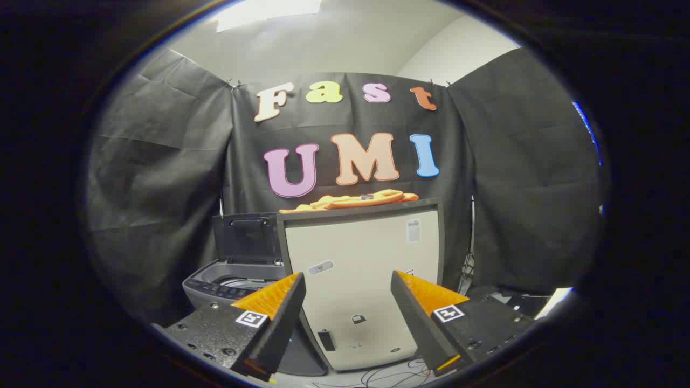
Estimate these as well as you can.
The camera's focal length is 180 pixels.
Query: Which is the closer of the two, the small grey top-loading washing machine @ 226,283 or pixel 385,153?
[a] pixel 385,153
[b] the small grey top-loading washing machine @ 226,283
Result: b
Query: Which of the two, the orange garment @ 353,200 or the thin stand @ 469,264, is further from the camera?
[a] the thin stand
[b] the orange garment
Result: a
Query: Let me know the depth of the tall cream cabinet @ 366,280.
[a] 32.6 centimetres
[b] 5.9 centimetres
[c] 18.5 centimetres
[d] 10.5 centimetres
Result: a
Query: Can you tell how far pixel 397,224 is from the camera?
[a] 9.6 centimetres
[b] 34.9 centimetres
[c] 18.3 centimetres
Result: b
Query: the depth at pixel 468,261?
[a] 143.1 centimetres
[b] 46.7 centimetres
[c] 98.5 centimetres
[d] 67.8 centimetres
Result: c
